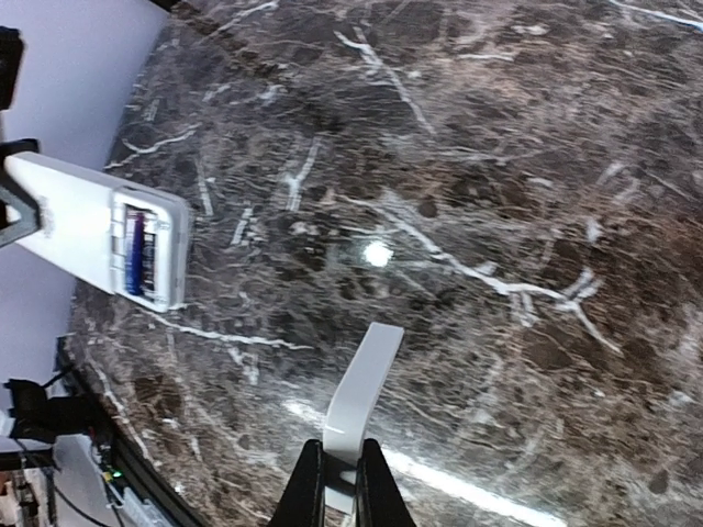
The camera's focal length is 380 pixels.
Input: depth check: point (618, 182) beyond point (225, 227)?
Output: No
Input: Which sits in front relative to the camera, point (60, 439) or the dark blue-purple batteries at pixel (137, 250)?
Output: The dark blue-purple batteries at pixel (137, 250)
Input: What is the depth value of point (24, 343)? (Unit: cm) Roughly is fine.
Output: Approx. 54 cm
